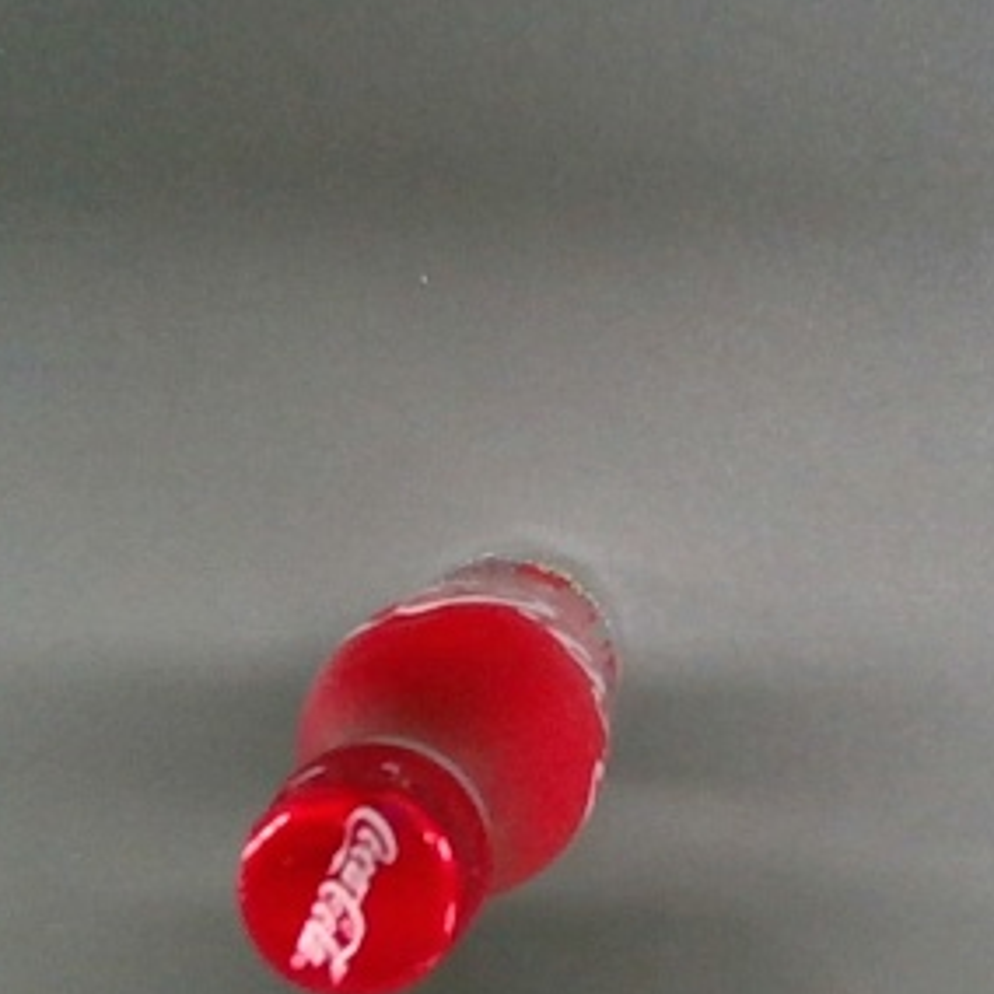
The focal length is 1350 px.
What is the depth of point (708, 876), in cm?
33.8
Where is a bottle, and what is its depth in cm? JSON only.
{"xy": [439, 789], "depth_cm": 16.5}
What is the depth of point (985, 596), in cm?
33.3
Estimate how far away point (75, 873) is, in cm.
33.8
